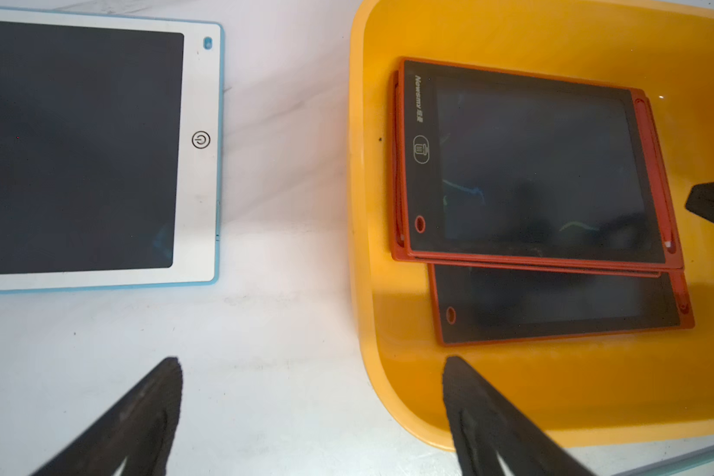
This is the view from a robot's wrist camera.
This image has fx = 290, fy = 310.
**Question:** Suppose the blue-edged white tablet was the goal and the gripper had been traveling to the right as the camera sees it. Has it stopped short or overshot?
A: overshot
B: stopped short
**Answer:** A

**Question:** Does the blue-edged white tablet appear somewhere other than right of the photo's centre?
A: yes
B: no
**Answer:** A

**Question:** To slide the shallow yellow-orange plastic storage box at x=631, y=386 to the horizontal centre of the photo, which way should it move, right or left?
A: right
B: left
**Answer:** B

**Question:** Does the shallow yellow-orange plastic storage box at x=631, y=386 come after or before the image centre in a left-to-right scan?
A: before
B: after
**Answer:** B

